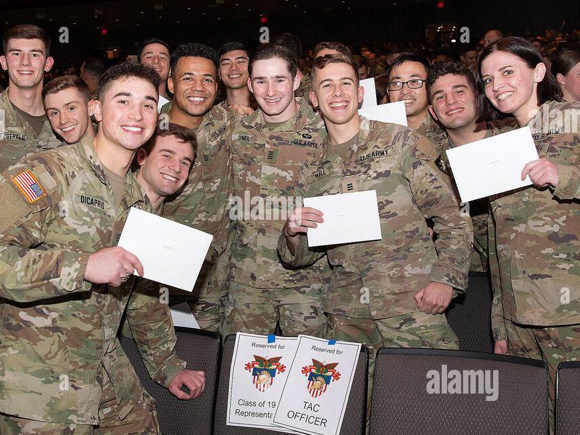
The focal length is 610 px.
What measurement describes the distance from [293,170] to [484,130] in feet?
3.00

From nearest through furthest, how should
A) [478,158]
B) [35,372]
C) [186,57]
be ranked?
[35,372]
[478,158]
[186,57]

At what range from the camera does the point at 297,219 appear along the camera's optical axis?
2.37 metres

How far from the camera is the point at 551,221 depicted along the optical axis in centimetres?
214

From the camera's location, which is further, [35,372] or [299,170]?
[299,170]

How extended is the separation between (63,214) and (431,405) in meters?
1.26

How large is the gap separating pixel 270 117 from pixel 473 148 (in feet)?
3.61

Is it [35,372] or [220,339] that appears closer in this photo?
[35,372]

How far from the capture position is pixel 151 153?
2452 mm

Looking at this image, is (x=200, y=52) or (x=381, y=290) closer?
(x=381, y=290)

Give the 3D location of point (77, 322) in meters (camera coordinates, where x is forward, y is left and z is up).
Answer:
(1.75, 0.62, -0.31)

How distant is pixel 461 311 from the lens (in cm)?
295

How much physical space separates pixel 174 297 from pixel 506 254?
1594 mm

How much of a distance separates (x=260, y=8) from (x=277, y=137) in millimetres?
13741

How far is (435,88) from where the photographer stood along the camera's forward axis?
115 inches

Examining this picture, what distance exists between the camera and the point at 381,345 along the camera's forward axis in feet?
7.92

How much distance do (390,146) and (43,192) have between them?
134 centimetres

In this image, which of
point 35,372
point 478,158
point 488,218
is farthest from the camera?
point 488,218

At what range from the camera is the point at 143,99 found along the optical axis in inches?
76.4

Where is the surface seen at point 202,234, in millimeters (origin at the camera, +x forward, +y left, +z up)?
(1781, 257, -51)

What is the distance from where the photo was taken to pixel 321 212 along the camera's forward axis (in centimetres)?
234

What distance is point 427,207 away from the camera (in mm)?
2396

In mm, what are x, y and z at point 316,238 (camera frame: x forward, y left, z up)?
(2340, -99, -82)
